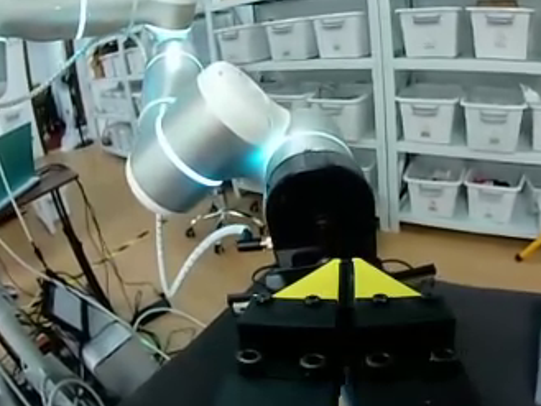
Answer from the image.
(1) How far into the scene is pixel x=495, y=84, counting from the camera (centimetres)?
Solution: around 143.9 centimetres
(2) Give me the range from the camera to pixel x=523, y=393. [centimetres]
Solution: around 27.5 centimetres
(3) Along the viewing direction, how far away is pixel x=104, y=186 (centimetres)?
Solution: around 320.3 centimetres
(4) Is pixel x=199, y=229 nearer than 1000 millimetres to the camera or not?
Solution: no
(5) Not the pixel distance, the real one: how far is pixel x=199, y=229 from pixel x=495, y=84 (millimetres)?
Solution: around 1987 millimetres
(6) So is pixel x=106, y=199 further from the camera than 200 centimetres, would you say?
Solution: yes
